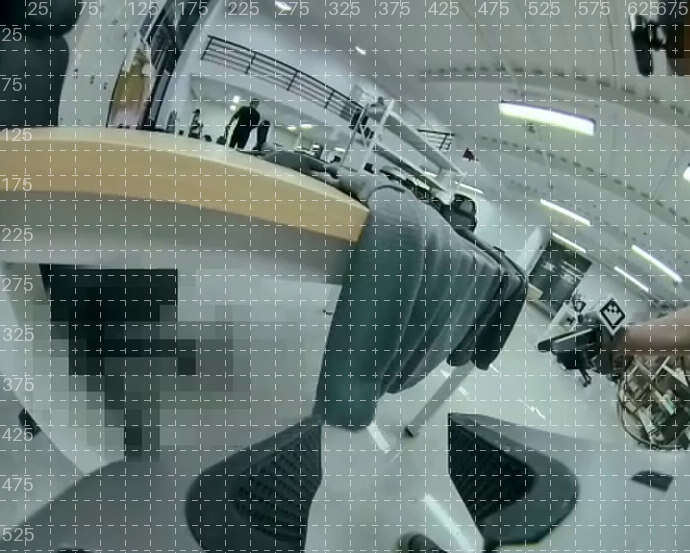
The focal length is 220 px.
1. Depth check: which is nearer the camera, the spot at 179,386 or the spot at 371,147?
spot at 179,386
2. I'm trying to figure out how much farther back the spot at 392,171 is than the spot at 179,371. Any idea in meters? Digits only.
2.46
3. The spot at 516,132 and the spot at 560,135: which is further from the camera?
spot at 516,132
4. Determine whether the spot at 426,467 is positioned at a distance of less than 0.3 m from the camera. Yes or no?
no
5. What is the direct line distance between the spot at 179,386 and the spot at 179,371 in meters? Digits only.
0.07
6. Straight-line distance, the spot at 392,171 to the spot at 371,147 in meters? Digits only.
0.63
